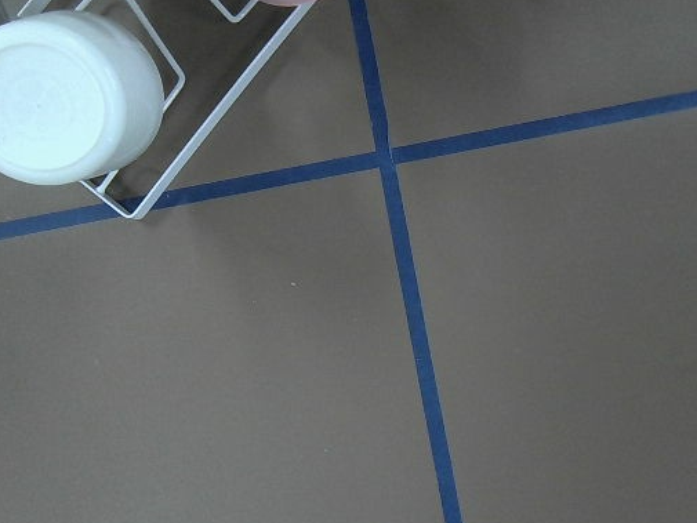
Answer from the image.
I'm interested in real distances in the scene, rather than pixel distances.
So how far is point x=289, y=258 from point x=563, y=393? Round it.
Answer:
Approximately 0.18m.
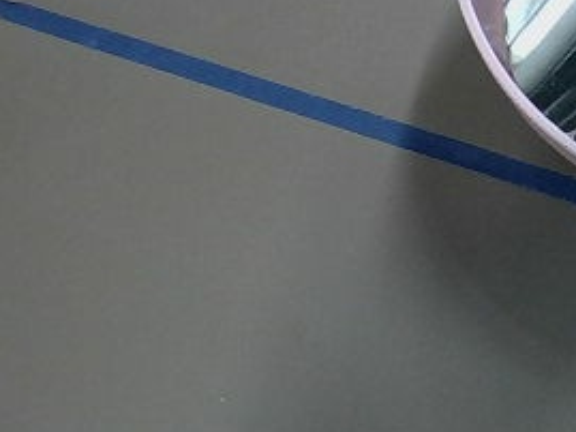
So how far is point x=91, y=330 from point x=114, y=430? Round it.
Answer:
Approximately 0.04m.
